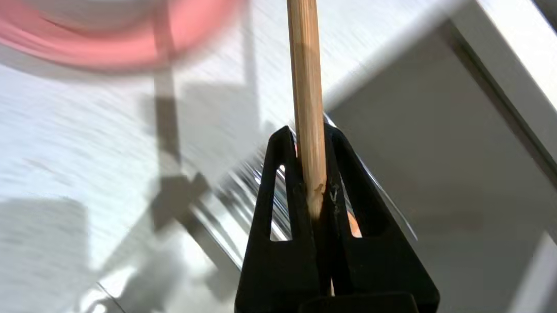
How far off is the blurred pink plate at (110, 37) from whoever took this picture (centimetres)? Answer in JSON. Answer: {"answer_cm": 21}
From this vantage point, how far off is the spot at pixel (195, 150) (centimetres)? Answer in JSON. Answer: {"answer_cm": 22}
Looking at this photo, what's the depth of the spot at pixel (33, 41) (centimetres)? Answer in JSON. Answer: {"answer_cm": 20}
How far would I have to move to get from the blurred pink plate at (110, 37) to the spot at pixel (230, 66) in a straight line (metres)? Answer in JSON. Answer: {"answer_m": 0.08}
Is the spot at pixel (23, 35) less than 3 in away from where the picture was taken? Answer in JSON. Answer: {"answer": false}
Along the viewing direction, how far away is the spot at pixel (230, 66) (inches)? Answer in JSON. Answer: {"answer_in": 9}
